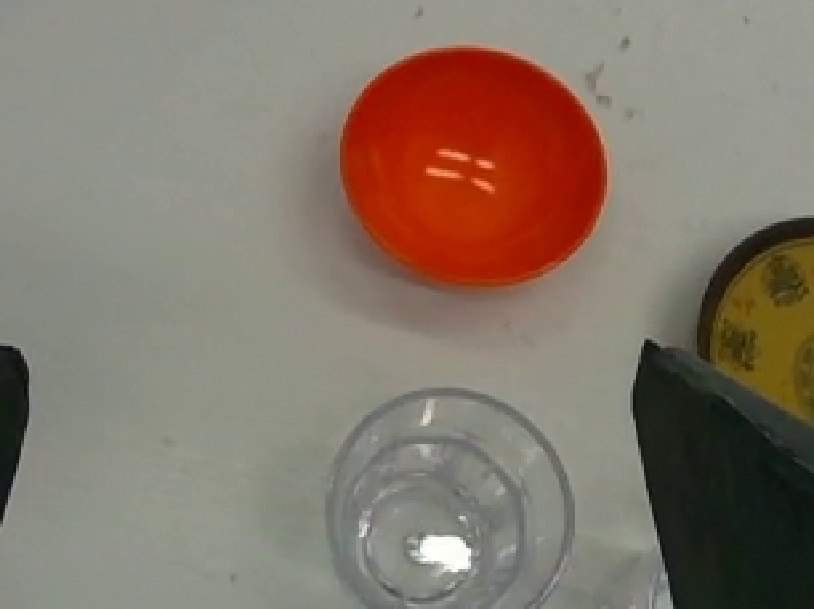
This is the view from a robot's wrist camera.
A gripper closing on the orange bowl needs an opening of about 11.3 centimeters.
